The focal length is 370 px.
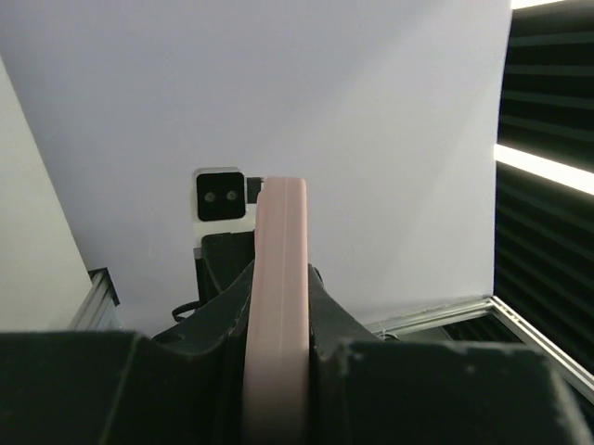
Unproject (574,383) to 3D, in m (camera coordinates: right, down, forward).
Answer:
(0.577, 0.325, 0.747)

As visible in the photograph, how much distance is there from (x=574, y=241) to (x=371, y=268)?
1.752m

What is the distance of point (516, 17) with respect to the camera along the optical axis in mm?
2187

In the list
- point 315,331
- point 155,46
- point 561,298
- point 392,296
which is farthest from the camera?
point 561,298

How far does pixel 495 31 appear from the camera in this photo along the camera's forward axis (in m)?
0.741

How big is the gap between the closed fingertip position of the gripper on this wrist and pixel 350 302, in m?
0.807

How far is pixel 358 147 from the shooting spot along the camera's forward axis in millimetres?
771

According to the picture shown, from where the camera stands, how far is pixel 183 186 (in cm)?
72.5

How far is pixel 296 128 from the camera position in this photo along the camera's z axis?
2.387 ft

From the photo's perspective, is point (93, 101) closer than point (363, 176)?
Yes

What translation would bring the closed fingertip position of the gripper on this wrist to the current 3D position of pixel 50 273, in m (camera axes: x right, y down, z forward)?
(-0.376, 0.057, 0.413)

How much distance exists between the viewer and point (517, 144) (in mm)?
2328

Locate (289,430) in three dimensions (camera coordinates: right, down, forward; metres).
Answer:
(-0.001, 0.039, 0.068)

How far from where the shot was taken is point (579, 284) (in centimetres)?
204.3

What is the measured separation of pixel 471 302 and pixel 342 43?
740mm

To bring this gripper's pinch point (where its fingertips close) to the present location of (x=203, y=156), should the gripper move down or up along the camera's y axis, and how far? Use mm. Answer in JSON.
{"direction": "up", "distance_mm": 154}

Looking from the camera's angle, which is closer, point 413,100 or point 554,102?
point 413,100

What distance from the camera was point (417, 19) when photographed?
696 mm

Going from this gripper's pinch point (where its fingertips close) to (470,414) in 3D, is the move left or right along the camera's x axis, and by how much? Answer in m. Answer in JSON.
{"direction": "right", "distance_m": 0.019}

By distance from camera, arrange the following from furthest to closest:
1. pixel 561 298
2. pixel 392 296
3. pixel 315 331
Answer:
pixel 561 298 > pixel 392 296 > pixel 315 331

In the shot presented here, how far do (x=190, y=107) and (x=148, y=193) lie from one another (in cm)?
18.8

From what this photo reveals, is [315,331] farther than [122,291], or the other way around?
[122,291]

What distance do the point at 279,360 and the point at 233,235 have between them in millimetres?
222

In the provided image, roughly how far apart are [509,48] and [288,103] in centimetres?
226.2

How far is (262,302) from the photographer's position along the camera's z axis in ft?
0.280

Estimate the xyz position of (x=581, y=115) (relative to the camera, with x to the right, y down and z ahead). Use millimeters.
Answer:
(1489, -579, 1876)

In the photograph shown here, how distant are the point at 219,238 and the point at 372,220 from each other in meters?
0.611
